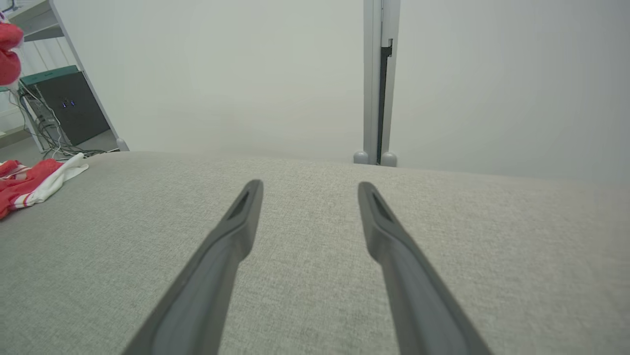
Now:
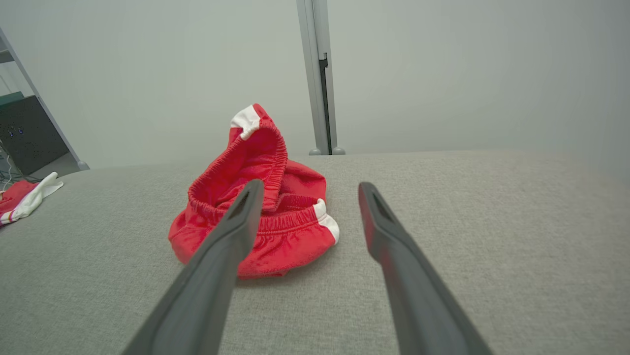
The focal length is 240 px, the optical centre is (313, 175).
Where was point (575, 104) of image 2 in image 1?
out of view
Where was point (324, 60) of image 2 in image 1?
[387, 48]
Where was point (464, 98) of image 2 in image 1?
[562, 108]
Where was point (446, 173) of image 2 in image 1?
[570, 219]
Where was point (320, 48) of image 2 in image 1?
[384, 33]
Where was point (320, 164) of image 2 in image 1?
[382, 181]
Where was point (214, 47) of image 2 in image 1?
[261, 26]
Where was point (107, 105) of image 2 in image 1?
[146, 85]
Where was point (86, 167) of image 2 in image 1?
[124, 146]
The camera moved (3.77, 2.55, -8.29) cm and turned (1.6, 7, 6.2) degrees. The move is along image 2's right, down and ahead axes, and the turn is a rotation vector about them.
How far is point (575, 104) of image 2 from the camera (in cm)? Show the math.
Same point in image 1: out of view, so can't triangulate
Estimated depth: about 53.5 cm
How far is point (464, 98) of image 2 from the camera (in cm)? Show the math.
Same point in image 1: (562, 108)
Lens distortion: too large to triangulate
Estimated depth: about 57.6 cm
